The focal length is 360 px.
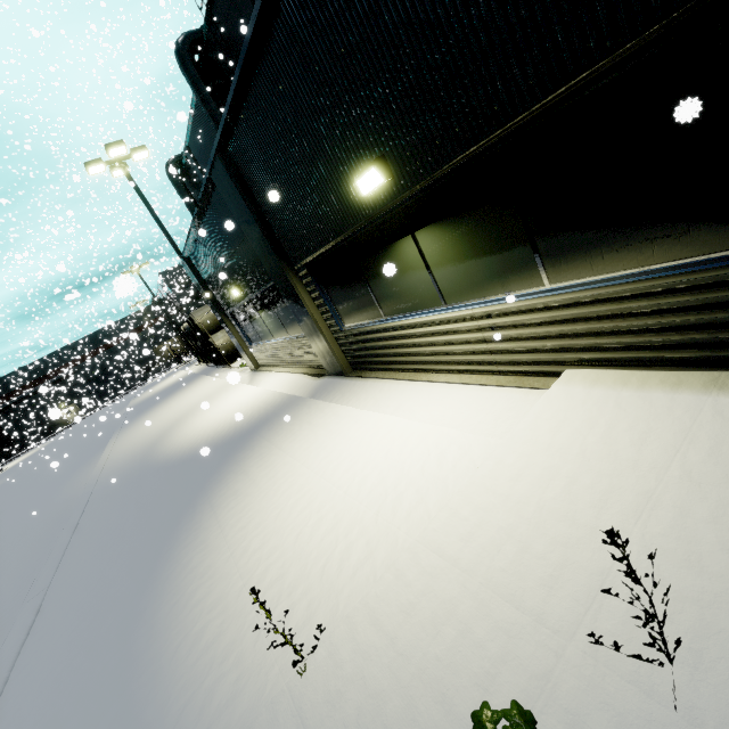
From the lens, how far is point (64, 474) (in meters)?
16.7

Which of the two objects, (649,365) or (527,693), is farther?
(649,365)

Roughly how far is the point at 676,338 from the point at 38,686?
672 cm

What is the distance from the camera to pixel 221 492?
5.54 m

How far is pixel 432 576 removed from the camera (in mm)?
2529

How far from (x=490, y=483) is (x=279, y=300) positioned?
7832 millimetres

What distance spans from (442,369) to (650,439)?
10.4 feet

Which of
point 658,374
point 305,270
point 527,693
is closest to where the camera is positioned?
point 527,693

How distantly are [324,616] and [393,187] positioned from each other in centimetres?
434

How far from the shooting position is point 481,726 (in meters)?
1.65

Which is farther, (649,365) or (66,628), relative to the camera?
(66,628)

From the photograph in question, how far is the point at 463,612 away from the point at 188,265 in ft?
48.0

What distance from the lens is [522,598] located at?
2.12 metres

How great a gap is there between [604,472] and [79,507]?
11.0 m

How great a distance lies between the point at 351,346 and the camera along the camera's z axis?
7.63 m

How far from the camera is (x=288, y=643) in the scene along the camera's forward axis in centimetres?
236

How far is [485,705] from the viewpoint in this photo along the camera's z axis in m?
1.71

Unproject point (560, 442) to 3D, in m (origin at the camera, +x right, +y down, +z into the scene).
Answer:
(1.64, 0.65, 3.05)

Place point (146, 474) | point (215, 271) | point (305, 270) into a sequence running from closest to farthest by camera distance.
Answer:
point (305, 270)
point (146, 474)
point (215, 271)

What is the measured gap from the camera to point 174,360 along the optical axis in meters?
67.2

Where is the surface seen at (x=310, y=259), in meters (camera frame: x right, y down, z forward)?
(-1.01, -1.97, 6.83)

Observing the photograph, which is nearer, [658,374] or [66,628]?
[658,374]

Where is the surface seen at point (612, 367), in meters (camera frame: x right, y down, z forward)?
(2.41, 0.03, 3.55)
